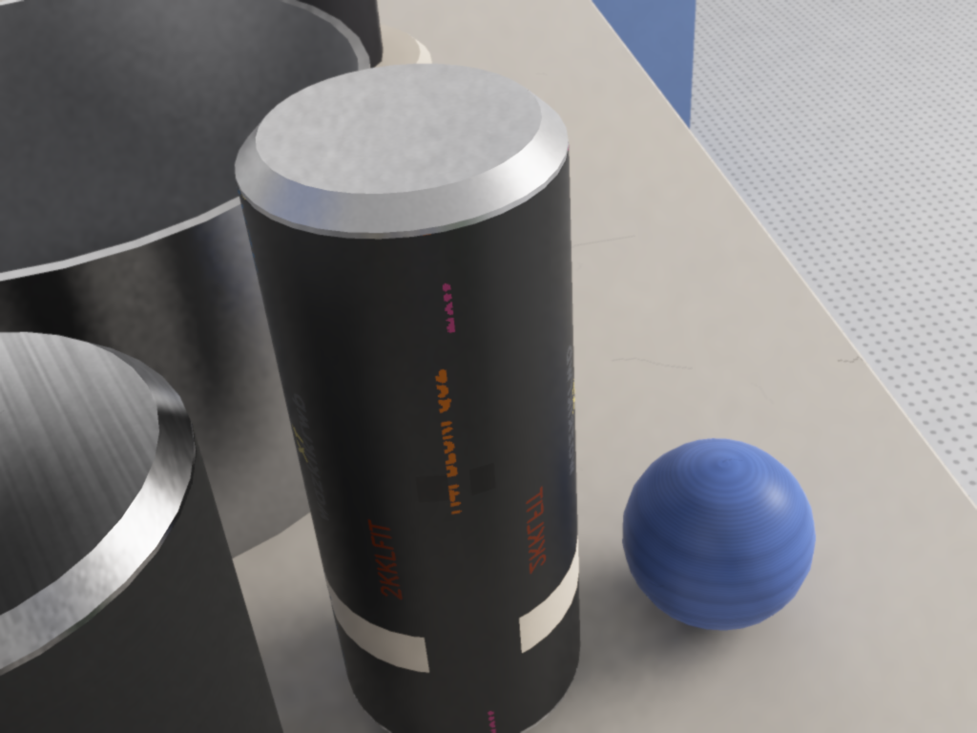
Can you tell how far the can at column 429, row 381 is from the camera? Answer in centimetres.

17.8 cm

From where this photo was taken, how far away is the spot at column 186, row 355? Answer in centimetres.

25.1 cm

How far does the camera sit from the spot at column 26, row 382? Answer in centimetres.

17.2 cm

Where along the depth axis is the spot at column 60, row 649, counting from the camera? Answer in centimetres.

13.9 cm

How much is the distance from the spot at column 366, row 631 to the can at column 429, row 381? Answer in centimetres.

6.8 cm

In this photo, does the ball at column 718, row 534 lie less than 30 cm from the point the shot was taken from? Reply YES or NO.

YES

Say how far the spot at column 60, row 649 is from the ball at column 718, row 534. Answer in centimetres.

14.0 cm

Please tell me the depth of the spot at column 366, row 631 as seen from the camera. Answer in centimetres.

22.3 cm

